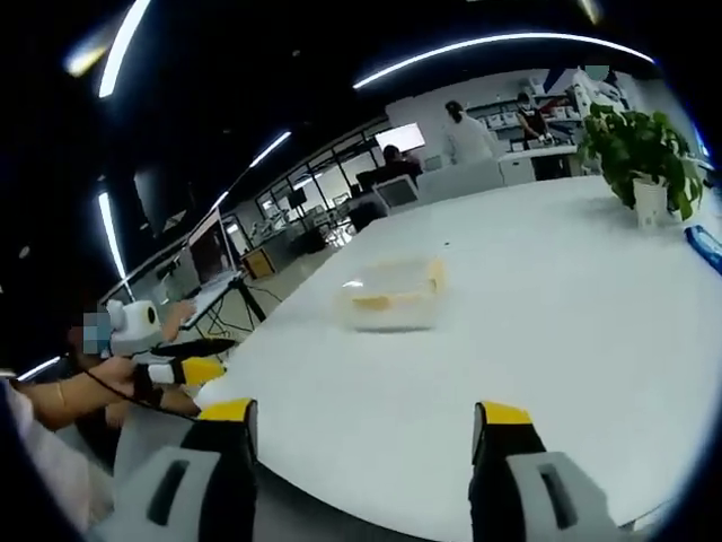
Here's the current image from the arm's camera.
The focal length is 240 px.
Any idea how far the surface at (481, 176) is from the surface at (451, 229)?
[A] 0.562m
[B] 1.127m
A
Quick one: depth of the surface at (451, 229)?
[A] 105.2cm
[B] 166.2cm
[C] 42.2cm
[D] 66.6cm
D
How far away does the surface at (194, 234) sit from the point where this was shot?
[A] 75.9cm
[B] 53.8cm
A
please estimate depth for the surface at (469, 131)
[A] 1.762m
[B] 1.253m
A
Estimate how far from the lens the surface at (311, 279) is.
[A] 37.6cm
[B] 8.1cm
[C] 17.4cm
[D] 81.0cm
D
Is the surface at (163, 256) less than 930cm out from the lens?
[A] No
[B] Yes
B
